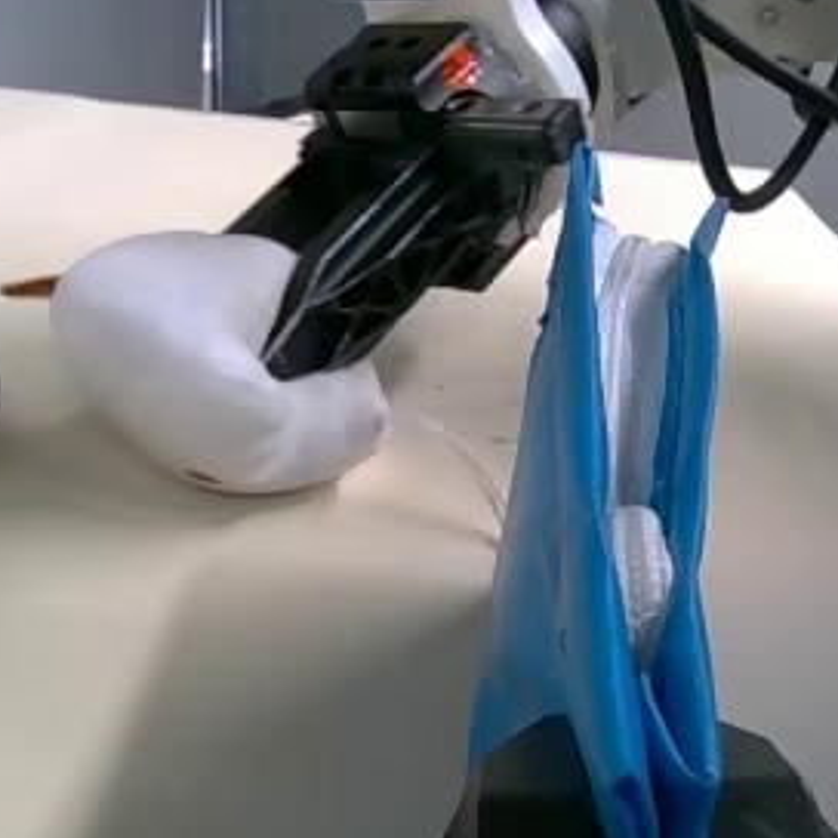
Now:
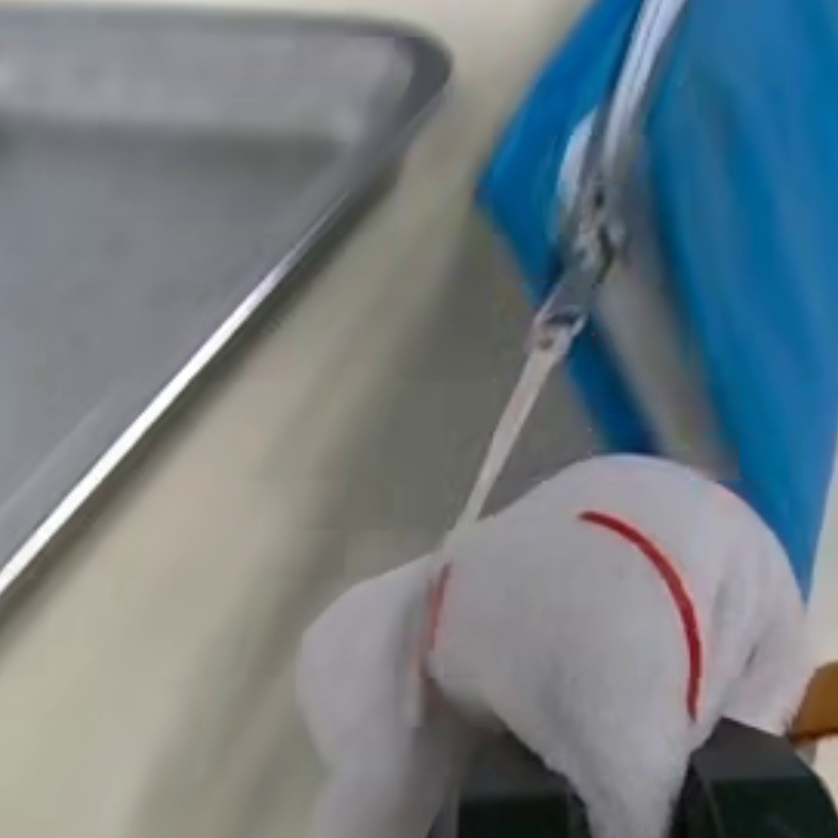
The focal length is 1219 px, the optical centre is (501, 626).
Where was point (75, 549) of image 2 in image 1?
out of view
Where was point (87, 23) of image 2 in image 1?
out of view
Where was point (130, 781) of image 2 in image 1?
out of view
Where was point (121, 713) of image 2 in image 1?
out of view
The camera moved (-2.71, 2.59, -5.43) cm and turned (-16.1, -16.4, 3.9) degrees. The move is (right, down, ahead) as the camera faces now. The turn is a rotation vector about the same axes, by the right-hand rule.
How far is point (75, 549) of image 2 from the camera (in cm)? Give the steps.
In image 1: out of view, so can't triangulate
Depth by eye ≈ 23.6 cm
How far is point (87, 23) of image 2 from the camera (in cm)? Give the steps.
In image 1: out of view, so can't triangulate
Depth by eye ≈ 36.6 cm
